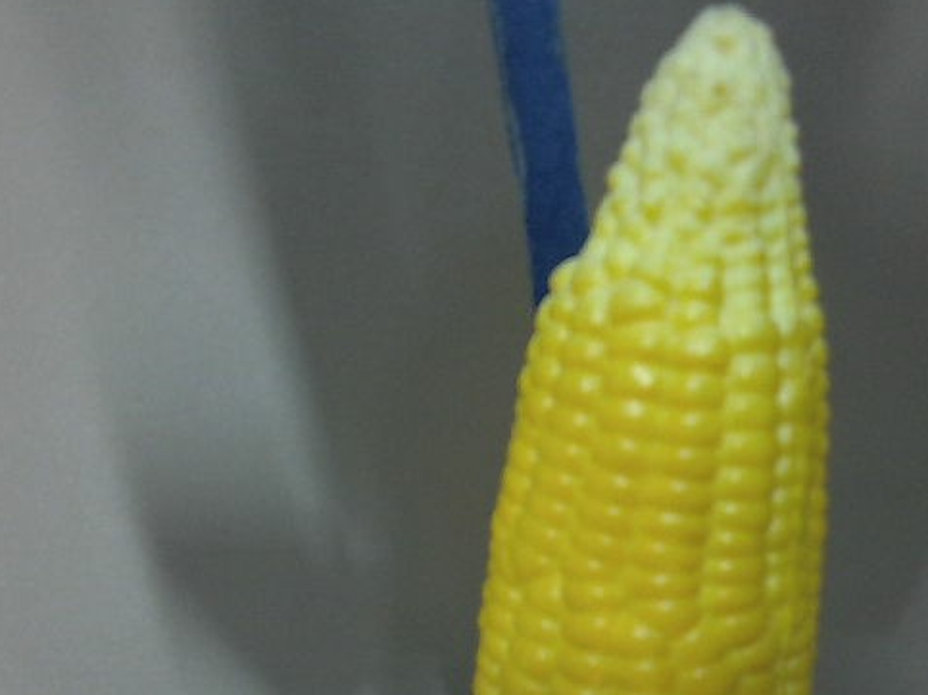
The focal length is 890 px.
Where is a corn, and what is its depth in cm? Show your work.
Position in the image: (646, 653)
Edge pixels: (514, 436), (822, 463)
Size in the image = √((822 - 514)² + (463 - 436)²) = 309 px
Physical size ≈ 4.0 cm
Distance = focal length × physical size / size in the image = 890 × 4.0 / 309 = 11.5 cm
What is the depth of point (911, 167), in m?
0.144
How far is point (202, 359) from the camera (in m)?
0.146
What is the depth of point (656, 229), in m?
0.104
